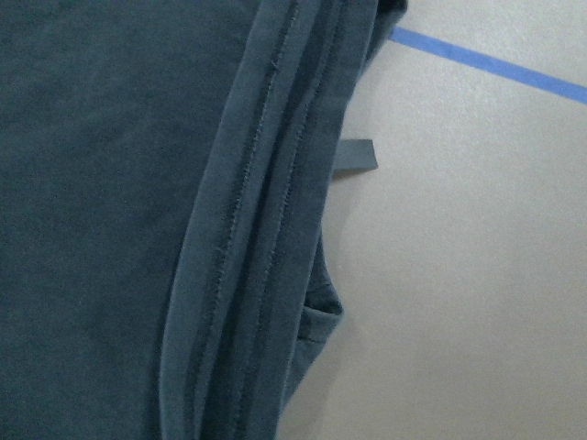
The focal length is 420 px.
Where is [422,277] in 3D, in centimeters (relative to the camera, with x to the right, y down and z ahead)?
(6.7, 3.1, 22.3)

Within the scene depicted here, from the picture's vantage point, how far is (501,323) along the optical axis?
220 mm

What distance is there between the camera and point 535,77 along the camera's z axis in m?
0.247

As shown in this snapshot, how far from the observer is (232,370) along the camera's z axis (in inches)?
7.90

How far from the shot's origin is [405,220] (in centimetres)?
22.9

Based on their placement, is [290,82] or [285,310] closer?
[285,310]

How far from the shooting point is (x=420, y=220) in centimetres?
22.9

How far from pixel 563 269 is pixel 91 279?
0.245 m

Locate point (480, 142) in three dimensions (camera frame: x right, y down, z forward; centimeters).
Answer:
(10.4, -4.3, 23.8)

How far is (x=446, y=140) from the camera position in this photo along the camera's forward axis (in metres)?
0.238

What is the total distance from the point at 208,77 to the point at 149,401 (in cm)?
16.8

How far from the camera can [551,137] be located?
0.240 meters

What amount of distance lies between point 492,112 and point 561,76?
0.164 feet

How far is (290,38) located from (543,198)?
0.166 metres

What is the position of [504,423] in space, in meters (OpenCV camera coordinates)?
(0.105, 0.103, 0.211)

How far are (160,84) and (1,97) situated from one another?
0.282 ft

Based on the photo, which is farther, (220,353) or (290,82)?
(290,82)

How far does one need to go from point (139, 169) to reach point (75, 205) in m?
0.037

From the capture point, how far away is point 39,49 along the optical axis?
0.766 ft

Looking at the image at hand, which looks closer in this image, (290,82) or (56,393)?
(56,393)

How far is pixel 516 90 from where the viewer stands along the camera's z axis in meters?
0.245
